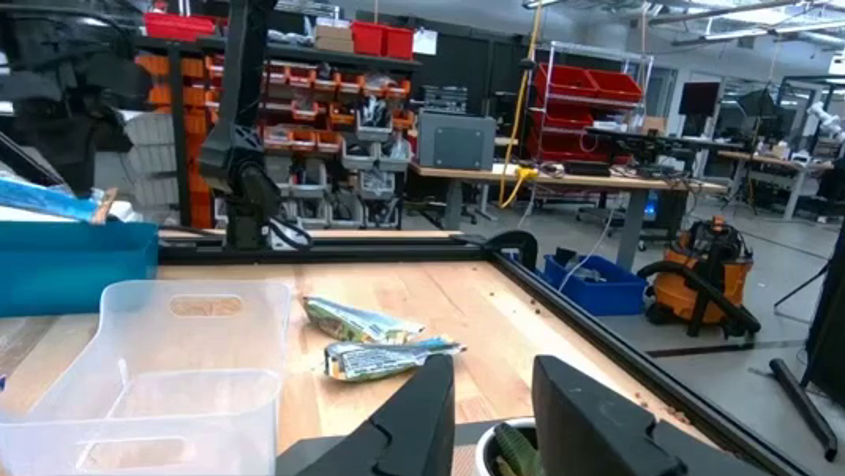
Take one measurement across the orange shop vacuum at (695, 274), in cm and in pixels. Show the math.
True size ≈ 52.2 cm
Edge pixels: (691, 227), (701, 325)
Size in pixels = √((701 - 691)² + (325 - 227)²) = 99 px
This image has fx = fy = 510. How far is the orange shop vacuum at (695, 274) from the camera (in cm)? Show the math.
Distance from the camera = focal length × true size / size in pixels = 510 × 52.2 / 99 = 268.9 cm
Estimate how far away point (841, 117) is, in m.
4.938
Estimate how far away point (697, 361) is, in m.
2.447
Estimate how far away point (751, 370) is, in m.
2.406
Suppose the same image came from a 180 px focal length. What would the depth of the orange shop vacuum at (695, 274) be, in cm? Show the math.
Distance from the camera = focal length × true size / size in pixels = 180 × 52.2 / 99 = 94.9 cm
